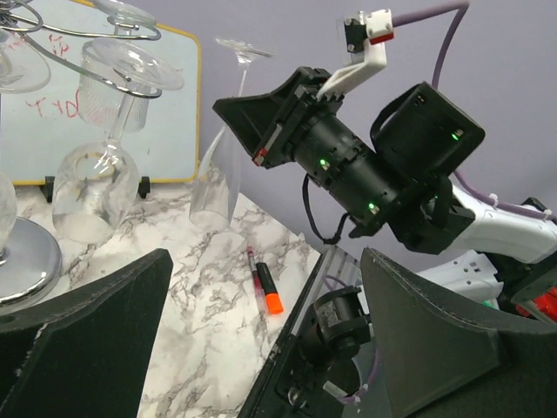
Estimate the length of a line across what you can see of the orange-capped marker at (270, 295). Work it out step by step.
True size ≈ 10.4 cm
Edges: (260, 262), (277, 314)
Apparent size = √((277 − 260)² + (314 − 262)²) = 55 px
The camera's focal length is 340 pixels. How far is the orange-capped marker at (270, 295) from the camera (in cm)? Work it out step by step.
Distance from the camera = focal length × true size ÷ apparent size = 340 × 10.4 ÷ 55 = 64.3 cm
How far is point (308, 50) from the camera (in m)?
0.655
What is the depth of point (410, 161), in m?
0.272
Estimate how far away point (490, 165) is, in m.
0.631
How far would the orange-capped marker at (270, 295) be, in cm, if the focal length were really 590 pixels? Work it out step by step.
Distance from the camera = focal length × true size ÷ apparent size = 590 × 10.4 ÷ 55 = 111.6 cm
